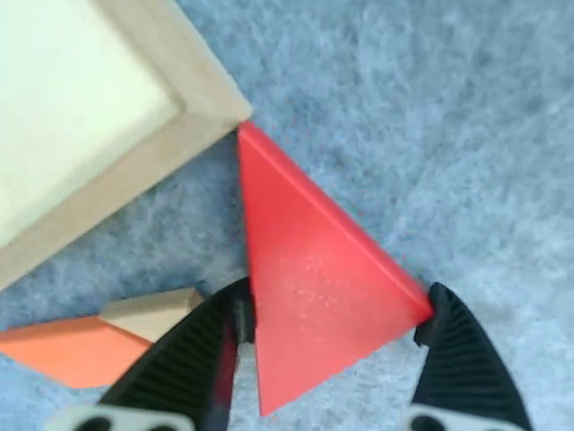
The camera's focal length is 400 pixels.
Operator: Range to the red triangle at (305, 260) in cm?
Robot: approximately 10.2 centimetres
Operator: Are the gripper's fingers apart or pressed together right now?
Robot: Apart, around the red block
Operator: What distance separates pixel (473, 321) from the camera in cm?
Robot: approximately 9.9 centimetres
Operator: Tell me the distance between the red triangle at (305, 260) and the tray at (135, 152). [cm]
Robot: approximately 4.9 centimetres
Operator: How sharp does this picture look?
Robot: It is rather soft and slightly blurry, with little fine detail.
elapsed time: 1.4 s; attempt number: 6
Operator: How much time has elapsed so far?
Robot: 1.4 s
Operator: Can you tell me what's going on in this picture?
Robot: A gripper with dark fingers is around a red triangular block on a mottled blue-grey surface, beside a wooden-edged tray and some orange and plain wood-coloured pieces.
